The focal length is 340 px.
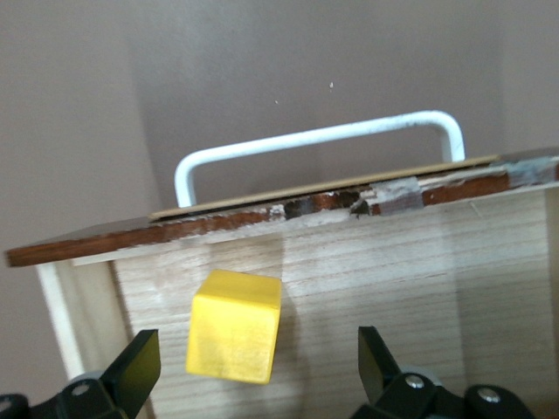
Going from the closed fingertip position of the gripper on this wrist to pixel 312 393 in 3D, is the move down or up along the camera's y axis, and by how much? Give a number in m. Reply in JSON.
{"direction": "down", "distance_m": 0.074}

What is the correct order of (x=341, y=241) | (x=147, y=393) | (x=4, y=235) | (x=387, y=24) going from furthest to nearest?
1. (x=4, y=235)
2. (x=387, y=24)
3. (x=341, y=241)
4. (x=147, y=393)

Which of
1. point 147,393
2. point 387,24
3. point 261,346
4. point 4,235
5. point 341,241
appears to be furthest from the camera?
point 4,235

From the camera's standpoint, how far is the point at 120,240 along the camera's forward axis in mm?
160

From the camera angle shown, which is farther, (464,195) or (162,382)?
(162,382)

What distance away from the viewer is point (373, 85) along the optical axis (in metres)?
0.32

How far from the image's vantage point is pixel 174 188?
1.109 ft

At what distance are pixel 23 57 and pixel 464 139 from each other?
428 millimetres

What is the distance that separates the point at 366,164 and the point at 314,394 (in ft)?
0.69

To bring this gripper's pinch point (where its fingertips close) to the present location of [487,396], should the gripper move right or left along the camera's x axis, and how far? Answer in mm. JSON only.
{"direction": "right", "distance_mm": 69}

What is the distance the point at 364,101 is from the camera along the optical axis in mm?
323

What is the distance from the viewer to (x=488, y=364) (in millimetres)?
241

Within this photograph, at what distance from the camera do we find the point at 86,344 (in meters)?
0.20

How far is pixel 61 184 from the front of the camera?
33.7 centimetres

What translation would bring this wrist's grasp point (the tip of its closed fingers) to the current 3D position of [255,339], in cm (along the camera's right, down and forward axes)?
(-0.4, 1.0, 2.0)

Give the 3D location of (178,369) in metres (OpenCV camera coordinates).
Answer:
(-0.075, 0.116, 0.244)

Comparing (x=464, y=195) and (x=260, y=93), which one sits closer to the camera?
(x=464, y=195)

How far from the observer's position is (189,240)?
163mm

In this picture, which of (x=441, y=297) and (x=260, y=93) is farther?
(x=260, y=93)

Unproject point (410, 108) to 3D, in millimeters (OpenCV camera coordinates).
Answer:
(125, -99, 324)

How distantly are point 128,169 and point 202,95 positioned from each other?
104mm

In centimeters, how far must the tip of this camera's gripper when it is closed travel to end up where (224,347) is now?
3.4

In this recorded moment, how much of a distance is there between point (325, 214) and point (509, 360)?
18.4 centimetres

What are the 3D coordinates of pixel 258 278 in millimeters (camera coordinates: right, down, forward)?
(-15, 45, 225)

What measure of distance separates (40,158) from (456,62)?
414 millimetres

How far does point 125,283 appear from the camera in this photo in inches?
9.28

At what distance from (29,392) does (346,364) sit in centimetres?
36.5
